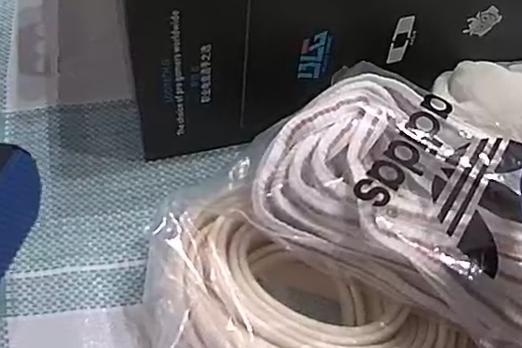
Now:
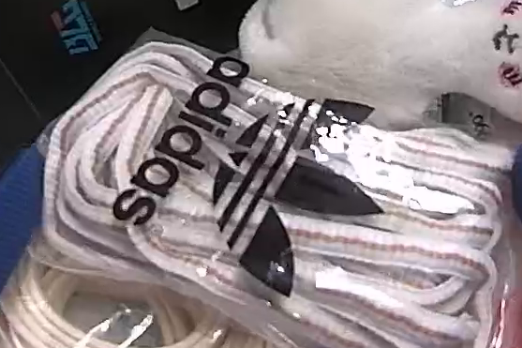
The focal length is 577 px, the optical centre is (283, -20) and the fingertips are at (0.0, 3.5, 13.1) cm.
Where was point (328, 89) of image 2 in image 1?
[511, 133]
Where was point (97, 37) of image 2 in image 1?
[322, 68]
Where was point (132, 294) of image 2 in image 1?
[317, 283]
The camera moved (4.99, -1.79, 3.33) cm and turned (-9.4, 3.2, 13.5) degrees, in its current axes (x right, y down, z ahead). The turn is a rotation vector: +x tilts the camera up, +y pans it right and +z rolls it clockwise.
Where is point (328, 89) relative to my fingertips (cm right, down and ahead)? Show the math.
Match in image 1: (511, 133)
Lens distortion: too large to triangulate
Depth by eye ≈ 12.2 cm
Right of the camera = (x - centre x) * depth / focal length = (328 - 283) * 12.2 / 577 = 1.0 cm
Down from the camera = (y - centre y) * depth / focal length = (89 - (-20)) * 12.2 / 577 = 2.3 cm
From the fingertips = (right, down, depth) - fingertips = (1.0, 2.3, 12.2) - (0.0, 3.5, 13.1) = (1.0, -1.2, -0.9) cm
Would closing now pinch that exact spot? maybe
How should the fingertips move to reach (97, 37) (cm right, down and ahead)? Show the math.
Match in image 1: (322, 68)
Lens distortion: small
Corrected for the turn = (322, 68) rotated by (9.4, -3.2, -13.5) degrees = (298, -34)
Shift in x = 298 - 97 = 201 px
Pixels from centre = 298 - 283 = 15 px
Depth = (focal length * move right - pixels from centre * move ahead) / shift = (577 * 4.99 - 15 * 3.33) / 201 = (2879.23 - 49.95) / 201 = 2829.28 / 201 = 14.1 cm
Right of the camera ≈ -4.7 cm
Down from the camera ≈ 1.5 cm
From the fingertips = (right, down, depth) - fingertips = (-4.7, 1.5, 14.1) - (0.0, 3.5, 13.1) = (-4.7, -2.0, 1.0) cm
Would closing now pinch that exact spot? no
